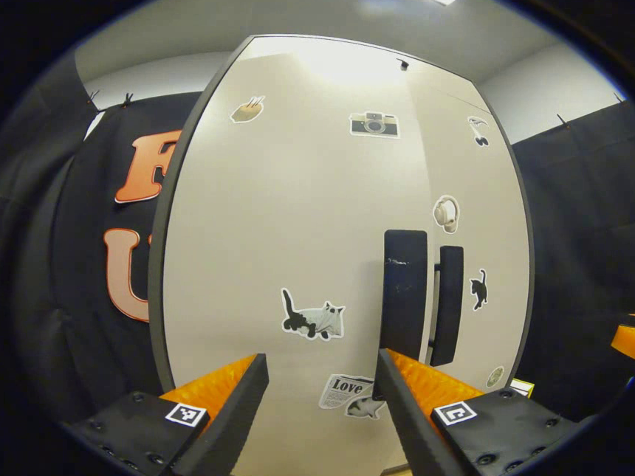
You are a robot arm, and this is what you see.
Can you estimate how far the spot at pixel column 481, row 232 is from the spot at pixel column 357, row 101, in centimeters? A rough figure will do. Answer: 27 cm
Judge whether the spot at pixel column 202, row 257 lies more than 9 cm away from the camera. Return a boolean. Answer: true
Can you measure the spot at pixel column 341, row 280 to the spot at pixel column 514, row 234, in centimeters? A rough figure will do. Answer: 31 cm
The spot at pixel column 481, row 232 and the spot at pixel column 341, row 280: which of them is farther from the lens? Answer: the spot at pixel column 481, row 232
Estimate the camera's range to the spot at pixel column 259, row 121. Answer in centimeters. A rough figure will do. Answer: 25 cm
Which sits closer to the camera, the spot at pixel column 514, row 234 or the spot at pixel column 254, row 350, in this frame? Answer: the spot at pixel column 254, row 350
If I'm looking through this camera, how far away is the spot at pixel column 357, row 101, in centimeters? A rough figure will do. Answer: 28 cm
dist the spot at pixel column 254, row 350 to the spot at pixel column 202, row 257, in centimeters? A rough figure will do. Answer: 11 cm
